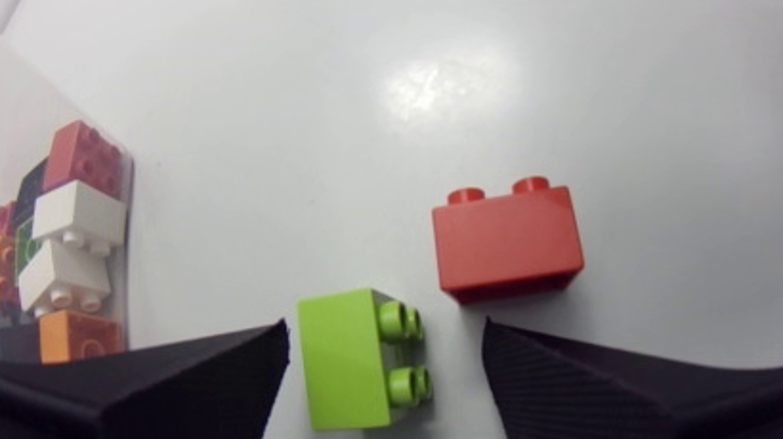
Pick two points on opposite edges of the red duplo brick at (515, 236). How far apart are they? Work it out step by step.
Physical size ≈ 3.1 cm
Edges: (436, 250), (578, 226)
Size in the image = √((578 - 436)² + (250 - 226)²) = 144 px
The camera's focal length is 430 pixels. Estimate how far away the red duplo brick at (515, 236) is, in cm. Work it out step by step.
Depth = focal length · physical size / size in the image = 430 · 3.1 / 144 = 9.3 cm
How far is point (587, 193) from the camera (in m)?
0.116
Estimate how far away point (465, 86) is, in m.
0.137
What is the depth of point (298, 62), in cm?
16.1
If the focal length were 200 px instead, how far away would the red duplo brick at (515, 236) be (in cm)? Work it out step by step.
Depth = focal length · physical size / size in the image = 200 · 3.1 / 144 = 4.3 cm
